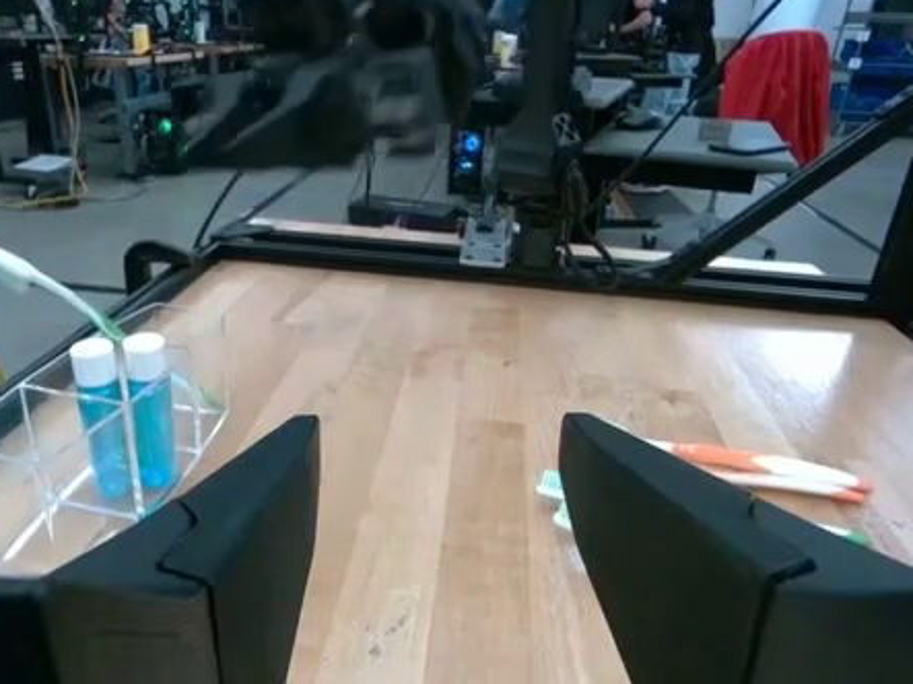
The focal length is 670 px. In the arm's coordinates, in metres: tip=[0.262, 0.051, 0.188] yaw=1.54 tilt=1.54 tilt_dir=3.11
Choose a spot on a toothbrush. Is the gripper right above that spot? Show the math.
Toothbrush: pixel (1, 262)
Spot straight below the gripper: below the image
Offset right in the image ≈ -0.216 m
Offset up in the image ≈ 0.255 m
Image right, in the arm's axes = (cos(yaw), sin(yaw)) = (cos(1.54), sin(1.54)) = (0.031, 1.000)
Image up, in the arm's axes = (-sin(yaw), cos(yaw)) = (-1.000, 0.031)
Move = offset right × image right + offset up × image up = -0.216 × (0.031, 1.000) + 0.255 × (-1.000, 0.031) = (-0.262, -0.208) m
New position = tip + move = (0.262, 0.051) + (-0.262, -0.208) = (0.000, -0.157) m
Distance to move = √((-0.262)² + (-0.208)²) = 0.335 m
Lined up (within 0.02 m)? 0.335 ≥ 0.02, so no
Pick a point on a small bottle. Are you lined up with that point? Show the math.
Small bottle: pixel (147, 345)
Spot straight below the gripper: below the image
Offset right in the image ≈ -0.134 m
Offset up in the image ≈ 0.240 m
Image right, in the arm's axes = (cos(yaw), sin(yaw)) = (cos(1.54), sin(1.54)) = (0.031, 1.000)
Image up, in the arm's axes = (-sin(yaw), cos(yaw)) = (-1.000, 0.031)
Move = offset right × image right + offset up × image up = -0.134 × (0.031, 1.000) + 0.240 × (-1.000, 0.031) = (-0.244, -0.127) m
New position = tip + move = (0.262, 0.051) + (-0.244, -0.127) = (0.018, -0.076) m
Distance to move = √((-0.244)² + (-0.127)²) = 0.275 m
Lined up (within 0.02 m)? 0.275 ≥ 0.02, so no
